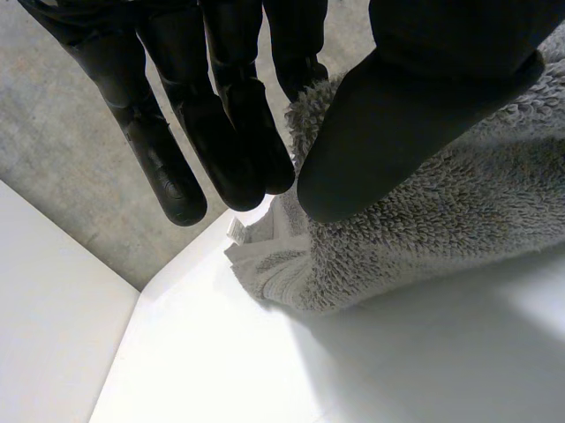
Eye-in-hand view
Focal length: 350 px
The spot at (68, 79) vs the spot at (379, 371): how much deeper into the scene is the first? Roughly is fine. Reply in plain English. Around 41 cm, I think.
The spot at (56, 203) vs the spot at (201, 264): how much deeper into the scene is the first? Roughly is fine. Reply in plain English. Around 10 cm, I think.
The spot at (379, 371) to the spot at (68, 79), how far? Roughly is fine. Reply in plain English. Straight line: 66 cm.
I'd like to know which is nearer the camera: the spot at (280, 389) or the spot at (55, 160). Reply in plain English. The spot at (280, 389) is nearer.
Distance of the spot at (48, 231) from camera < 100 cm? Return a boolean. true
